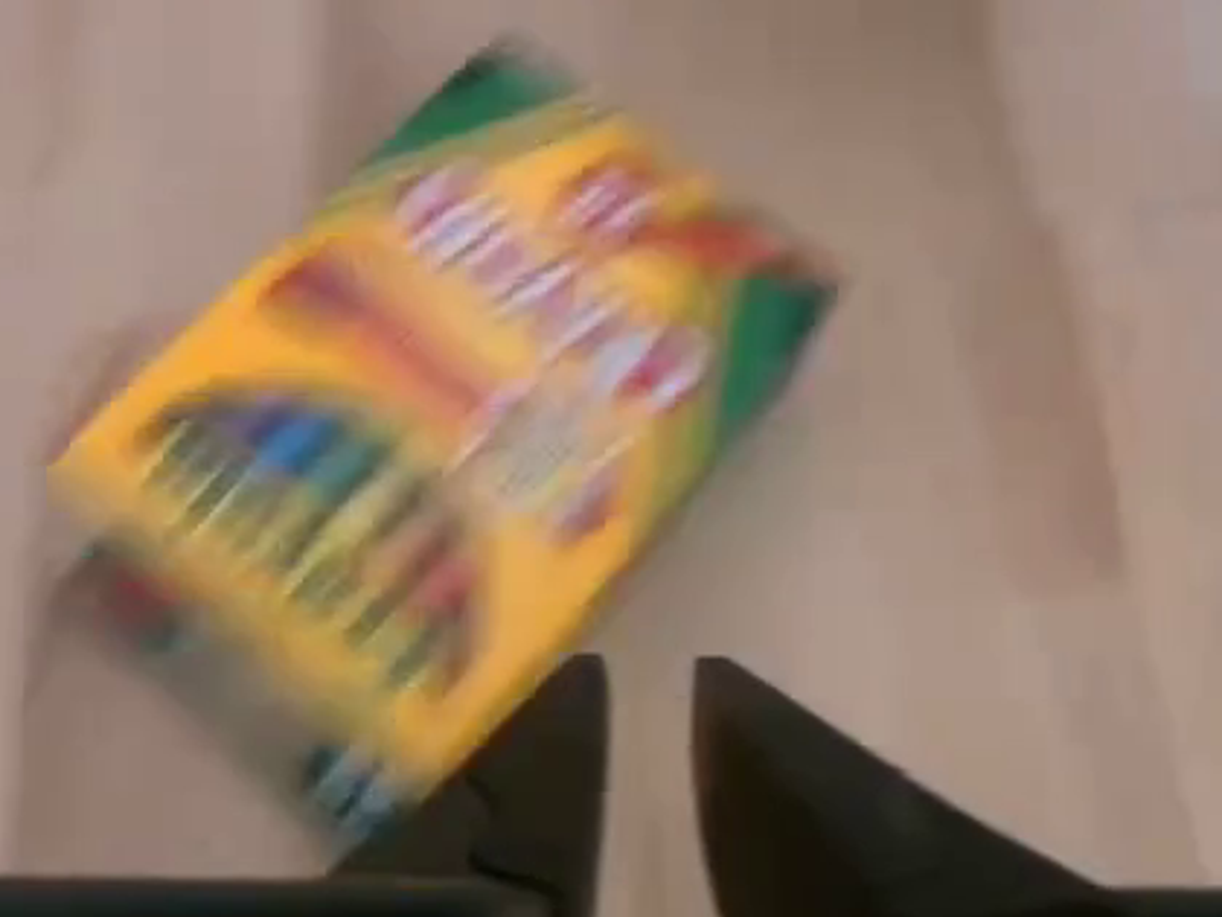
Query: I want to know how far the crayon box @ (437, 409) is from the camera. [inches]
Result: 5.4 inches.
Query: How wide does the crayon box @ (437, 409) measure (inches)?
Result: Just about 2.9 inches.
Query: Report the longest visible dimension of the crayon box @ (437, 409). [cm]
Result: 11.8 centimeters, roughly.
